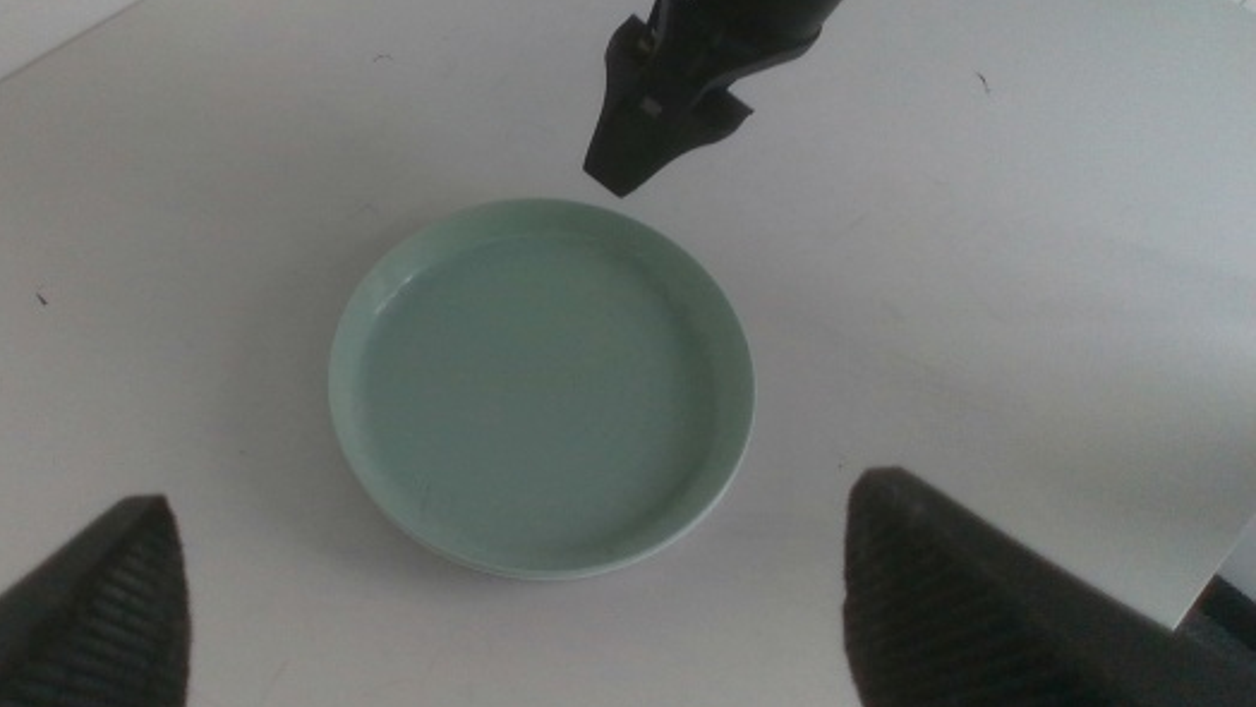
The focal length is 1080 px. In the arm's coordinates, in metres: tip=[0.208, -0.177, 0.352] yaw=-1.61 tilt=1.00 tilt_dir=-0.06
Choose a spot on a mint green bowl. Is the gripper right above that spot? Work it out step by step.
Mint green bowl: at (545, 384)
Going straight down, the gripper lands: below the image
Error right in the image: about 0.028 m
Error up in the image: about 0.223 m
Image right, in the arm's axes = (cos(yaw), sin(yaw)) = (cos(-1.61), sin(-1.61)) = (-0.039, -0.999)
Image up, in the arm's axes = (-sin(yaw), cos(yaw)) = (0.999, -0.039)
Move = error right * image right + error up * image up = 0.028 * (-0.039, -0.999) + 0.223 * (0.999, -0.039) = (0.222, -0.037) m
New position = tip + move = (0.208, -0.177) + (0.222, -0.037) = (0.430, -0.214) m
Length of the move = sqrt(0.222^2 + (-0.037)^2) = 0.225 m
Lined up (within 0.02 m)? 0.225 >= 0.02, so no
